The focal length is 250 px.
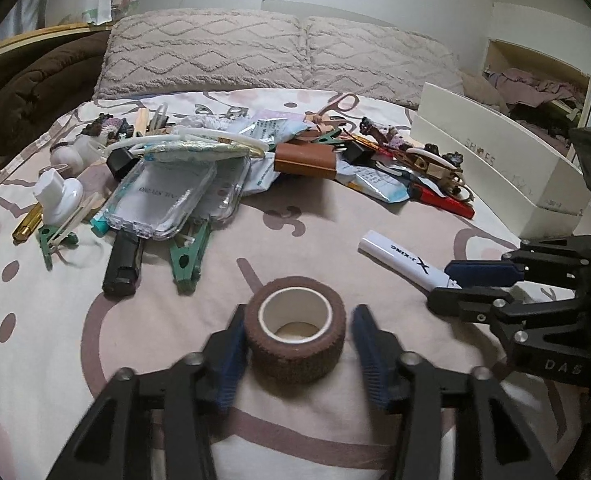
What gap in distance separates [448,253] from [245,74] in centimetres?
66.5

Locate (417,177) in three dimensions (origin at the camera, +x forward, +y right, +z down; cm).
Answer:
(22.4, 12.2, -6.4)

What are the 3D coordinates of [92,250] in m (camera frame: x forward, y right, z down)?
(0.133, -0.143, 0.006)

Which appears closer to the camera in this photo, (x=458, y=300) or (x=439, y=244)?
(x=458, y=300)

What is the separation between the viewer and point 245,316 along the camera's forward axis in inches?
3.72

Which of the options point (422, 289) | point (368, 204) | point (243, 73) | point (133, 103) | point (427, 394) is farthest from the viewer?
point (243, 73)

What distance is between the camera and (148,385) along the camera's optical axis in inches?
2.49

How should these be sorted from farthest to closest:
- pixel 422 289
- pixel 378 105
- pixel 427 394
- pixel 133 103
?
pixel 378 105
pixel 133 103
pixel 422 289
pixel 427 394

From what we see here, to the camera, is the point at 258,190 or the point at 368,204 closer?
the point at 258,190

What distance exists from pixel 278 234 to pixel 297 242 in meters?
0.013

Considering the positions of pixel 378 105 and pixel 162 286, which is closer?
pixel 162 286

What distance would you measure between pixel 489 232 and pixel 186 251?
0.272m

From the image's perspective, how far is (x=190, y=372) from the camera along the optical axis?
0.222 feet

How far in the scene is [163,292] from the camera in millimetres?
122

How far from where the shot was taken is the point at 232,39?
54.0cm

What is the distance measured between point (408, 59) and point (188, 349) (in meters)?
1.013

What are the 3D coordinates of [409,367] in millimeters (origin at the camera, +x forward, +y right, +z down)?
(67, 37, 41)

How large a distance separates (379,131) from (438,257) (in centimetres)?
17.0

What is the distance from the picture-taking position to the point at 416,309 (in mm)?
128

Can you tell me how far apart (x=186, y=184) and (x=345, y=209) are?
0.122 meters

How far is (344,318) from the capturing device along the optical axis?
0.093 m

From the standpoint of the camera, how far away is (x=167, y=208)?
148 mm

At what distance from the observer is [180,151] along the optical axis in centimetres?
13.5
